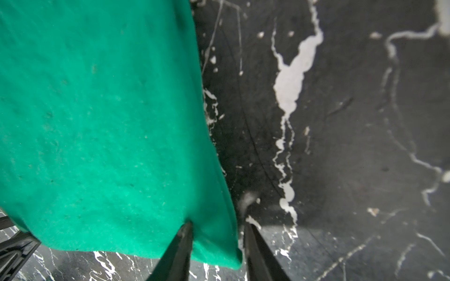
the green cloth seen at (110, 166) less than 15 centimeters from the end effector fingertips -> Yep.
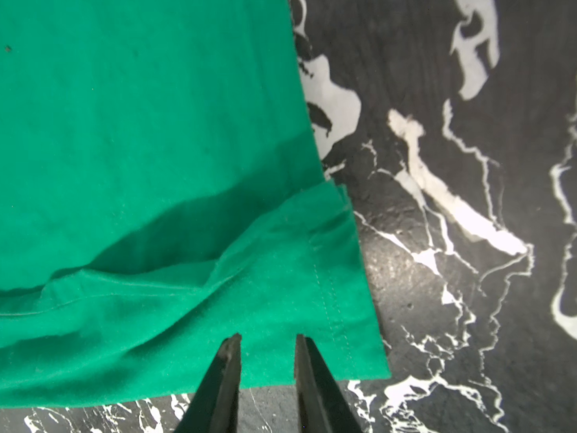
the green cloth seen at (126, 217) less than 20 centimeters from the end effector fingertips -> Yep.
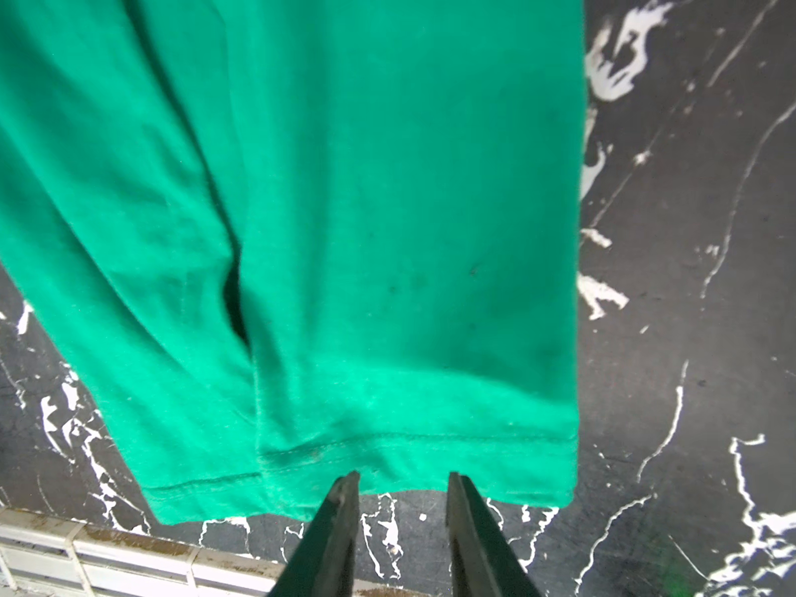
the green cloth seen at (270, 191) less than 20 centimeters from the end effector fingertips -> Yep.
